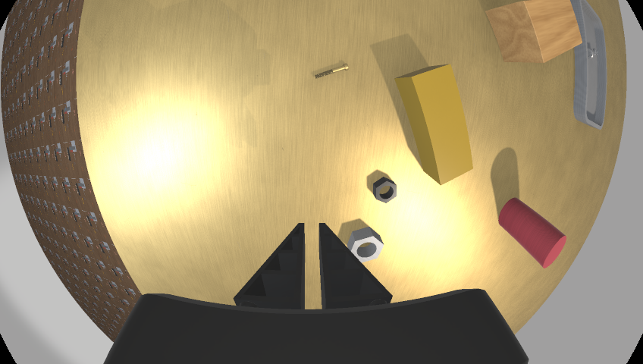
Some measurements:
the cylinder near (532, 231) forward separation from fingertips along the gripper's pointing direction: 0.009m.
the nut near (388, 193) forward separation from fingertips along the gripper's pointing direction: 0.054m.
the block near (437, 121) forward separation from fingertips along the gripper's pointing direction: 0.030m.
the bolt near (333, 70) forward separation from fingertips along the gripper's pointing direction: 0.053m.
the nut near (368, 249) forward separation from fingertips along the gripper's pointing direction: 0.053m.
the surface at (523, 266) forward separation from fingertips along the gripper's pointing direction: 0.060m.
